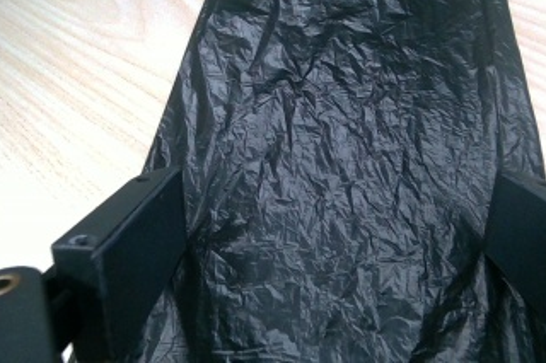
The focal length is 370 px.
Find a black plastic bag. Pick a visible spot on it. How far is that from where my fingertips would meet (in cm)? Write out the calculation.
Where the fingertips would meet: pixel (327, 180), depth: about 11.2 cm
Black plastic bag: pixel (347, 121), depth: about 12.2 cm
Ahead = object depth - fingertip depth = 12.2 - 11.2 = 1.0 cm
Right of the fingertips: about 0.7 cm
Down from the fingertips: about -1.8 cm
Distance = sqrt(ahead^2 + right^2 + down^2) = sqrt(1.0^2 + 0.7^2 + (-1.8)^2) = 2.2 cm
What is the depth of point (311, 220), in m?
0.106
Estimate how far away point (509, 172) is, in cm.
8.2
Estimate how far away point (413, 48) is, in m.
0.136
